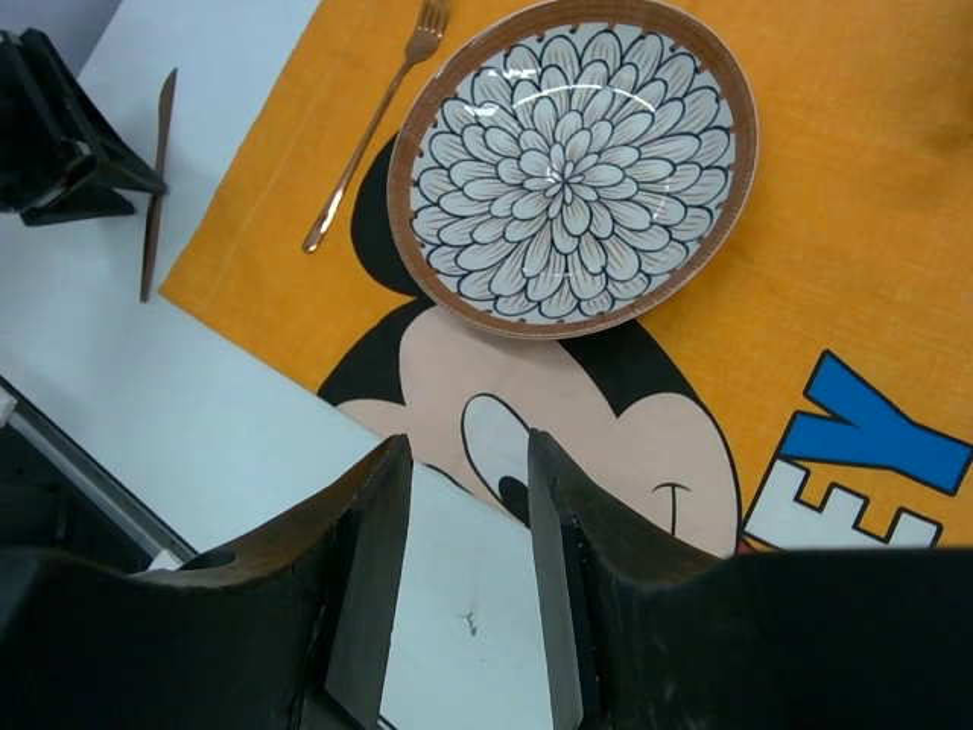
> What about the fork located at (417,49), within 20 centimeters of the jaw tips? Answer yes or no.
no
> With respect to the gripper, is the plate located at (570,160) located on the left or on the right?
right
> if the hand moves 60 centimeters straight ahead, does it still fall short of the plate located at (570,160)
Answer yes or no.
no
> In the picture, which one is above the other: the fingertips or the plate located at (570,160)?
the plate located at (570,160)
